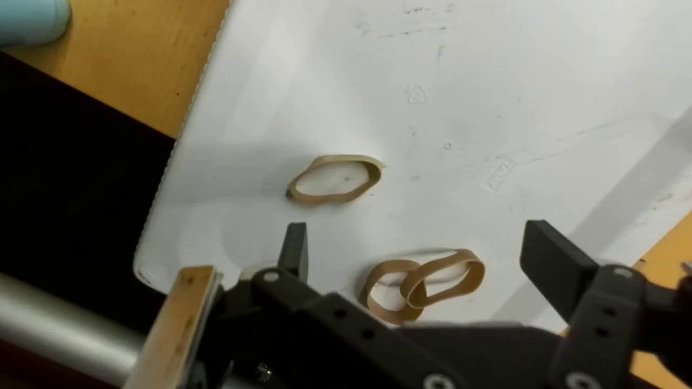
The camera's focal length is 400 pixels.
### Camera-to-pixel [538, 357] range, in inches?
3.3

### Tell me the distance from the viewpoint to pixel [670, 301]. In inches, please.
4.3

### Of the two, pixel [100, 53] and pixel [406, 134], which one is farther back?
pixel [100, 53]

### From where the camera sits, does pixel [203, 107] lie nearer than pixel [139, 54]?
yes

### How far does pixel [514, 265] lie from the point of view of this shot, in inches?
9.6

